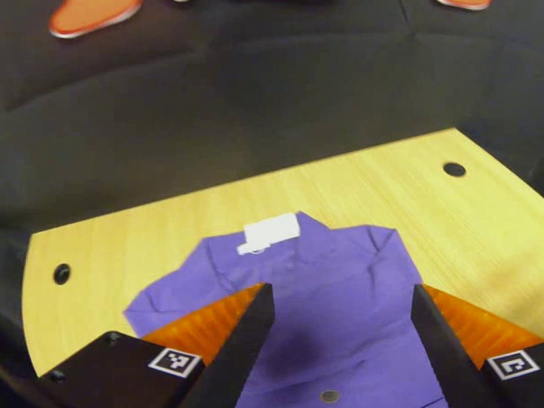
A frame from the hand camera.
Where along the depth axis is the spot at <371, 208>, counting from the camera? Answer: I'd estimate 50.7 centimeters.
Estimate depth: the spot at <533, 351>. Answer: Somewhere near 5.3 centimeters.
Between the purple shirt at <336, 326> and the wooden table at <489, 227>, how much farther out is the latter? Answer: 5.9 centimeters.
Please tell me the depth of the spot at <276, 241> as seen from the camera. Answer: I'd say 48.1 centimeters.
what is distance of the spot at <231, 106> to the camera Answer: The spot at <231, 106> sits about 42.1 centimeters away.
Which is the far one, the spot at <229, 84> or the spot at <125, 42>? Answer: the spot at <229, 84>
